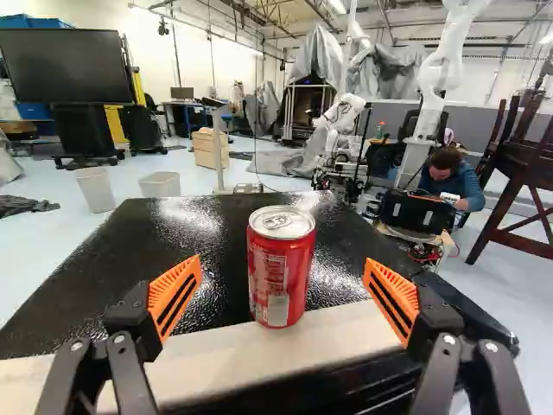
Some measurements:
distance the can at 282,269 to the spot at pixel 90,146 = 4.488 m
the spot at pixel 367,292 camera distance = 0.241 m
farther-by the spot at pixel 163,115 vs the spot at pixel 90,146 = 2.939 m
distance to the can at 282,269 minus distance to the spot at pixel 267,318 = -0.025 m
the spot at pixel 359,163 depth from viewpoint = 2.122 m
